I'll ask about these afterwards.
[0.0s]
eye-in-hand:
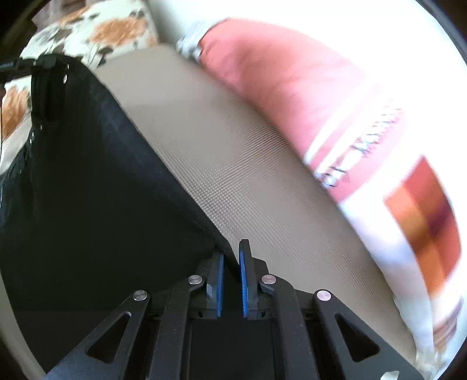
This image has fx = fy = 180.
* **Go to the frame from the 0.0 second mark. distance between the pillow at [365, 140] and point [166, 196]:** 21.0 cm
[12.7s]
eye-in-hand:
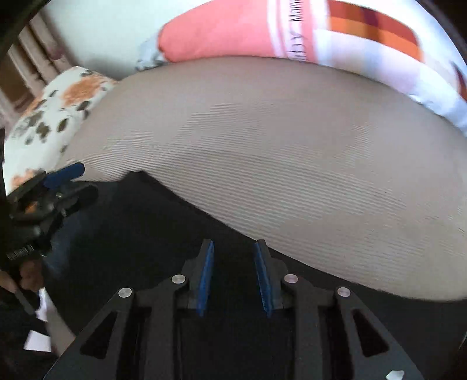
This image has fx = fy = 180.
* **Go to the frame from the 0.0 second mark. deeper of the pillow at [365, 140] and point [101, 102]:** point [101, 102]
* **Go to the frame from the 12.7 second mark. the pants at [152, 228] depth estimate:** 16.0 cm
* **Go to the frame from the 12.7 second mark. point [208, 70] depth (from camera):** 28.8 cm
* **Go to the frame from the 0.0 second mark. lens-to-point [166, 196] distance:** 16.9 cm
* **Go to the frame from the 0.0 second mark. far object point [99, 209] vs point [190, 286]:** point [99, 209]
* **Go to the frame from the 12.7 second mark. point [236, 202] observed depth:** 16.2 cm
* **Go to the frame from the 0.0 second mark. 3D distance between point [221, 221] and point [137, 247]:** 8.5 cm
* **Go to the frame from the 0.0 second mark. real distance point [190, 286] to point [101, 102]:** 27.5 cm
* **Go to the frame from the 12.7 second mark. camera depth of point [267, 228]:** 14.6 cm
